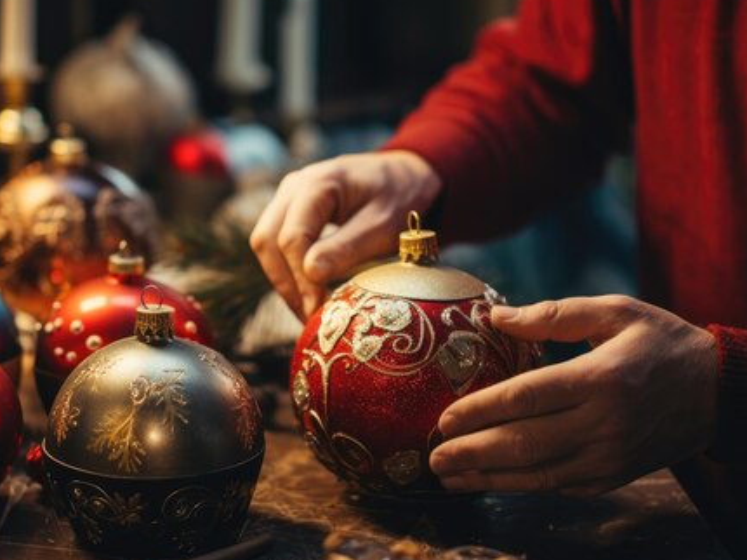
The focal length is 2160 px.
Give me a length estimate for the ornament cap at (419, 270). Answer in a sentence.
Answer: The span of the ornament cap at (419, 270) along its longest direction is 0.08m.
